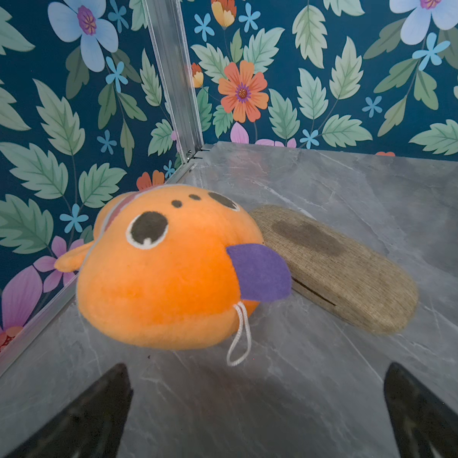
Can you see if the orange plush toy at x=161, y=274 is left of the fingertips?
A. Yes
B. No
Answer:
A.
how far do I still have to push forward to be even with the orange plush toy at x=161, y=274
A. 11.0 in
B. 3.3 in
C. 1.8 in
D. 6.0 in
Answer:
C.
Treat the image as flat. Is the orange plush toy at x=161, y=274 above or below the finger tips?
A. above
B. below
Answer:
A.
